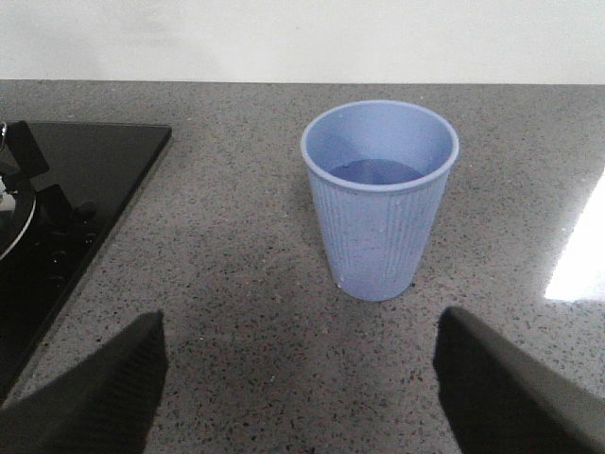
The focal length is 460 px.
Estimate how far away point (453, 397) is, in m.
0.106
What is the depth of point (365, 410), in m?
0.249
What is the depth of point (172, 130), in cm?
46.8
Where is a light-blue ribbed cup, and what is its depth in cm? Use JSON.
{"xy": [374, 226], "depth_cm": 23.6}
